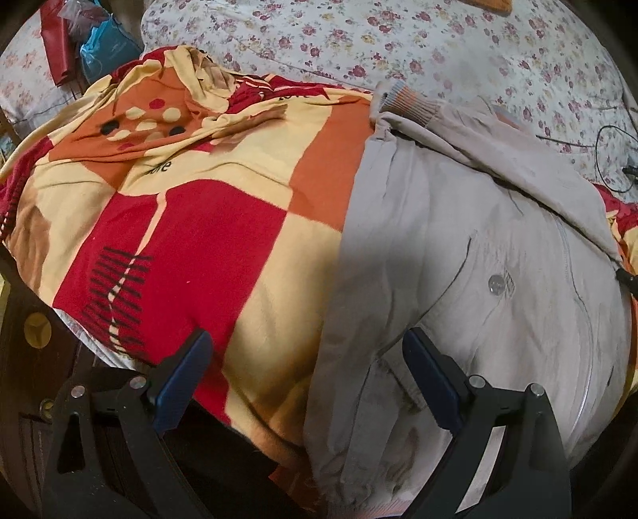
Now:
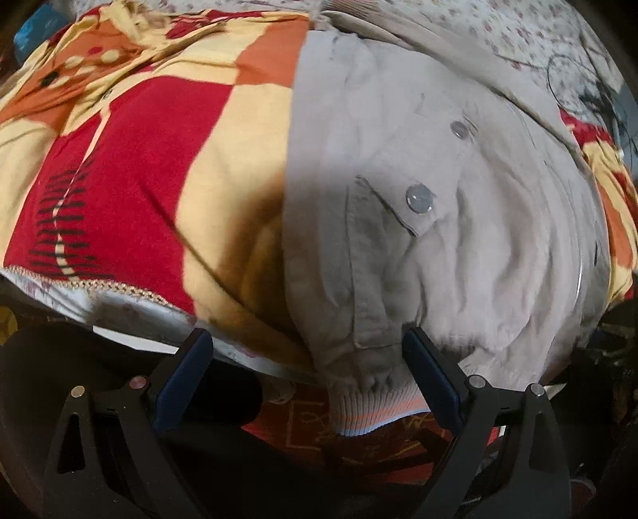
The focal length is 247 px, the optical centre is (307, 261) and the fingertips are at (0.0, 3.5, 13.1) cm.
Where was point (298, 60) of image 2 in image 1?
[351, 194]
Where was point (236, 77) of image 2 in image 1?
[290, 201]
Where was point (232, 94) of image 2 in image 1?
[284, 224]
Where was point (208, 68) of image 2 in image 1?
[263, 181]
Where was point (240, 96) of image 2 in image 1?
[291, 230]
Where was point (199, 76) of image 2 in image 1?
[255, 190]
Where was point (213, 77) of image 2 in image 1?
[268, 194]
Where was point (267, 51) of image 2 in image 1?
[323, 171]
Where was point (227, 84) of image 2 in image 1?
[280, 208]
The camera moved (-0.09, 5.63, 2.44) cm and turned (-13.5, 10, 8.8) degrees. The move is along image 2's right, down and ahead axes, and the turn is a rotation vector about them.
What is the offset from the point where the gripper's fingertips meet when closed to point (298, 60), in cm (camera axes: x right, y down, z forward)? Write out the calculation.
Match in image 1: (351, 194)
Lens distortion: too large to triangulate
Depth by eye: about 13.8 cm
Right of the camera: about -0.6 cm
Down from the camera: about -15.0 cm
From the fingertips = (right, down, depth) - fingertips = (-0.6, -15.0, 13.8) - (0.0, 3.5, 13.1) = (-0.6, -18.5, 0.7) cm
If I closed now, would that point be between the fingertips? no
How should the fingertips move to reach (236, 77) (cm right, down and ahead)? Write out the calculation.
Match in image 1: (290, 201)
Lens distortion: too large to triangulate
Depth by eye: about 14.6 cm
Right of the camera: about -5.5 cm
Down from the camera: about -14.3 cm
From the fingertips = (right, down, depth) - fingertips = (-5.5, -14.3, 14.6) - (0.0, 3.5, 13.1) = (-5.5, -17.8, 1.5) cm
If I closed now, would that point be between the fingertips? no
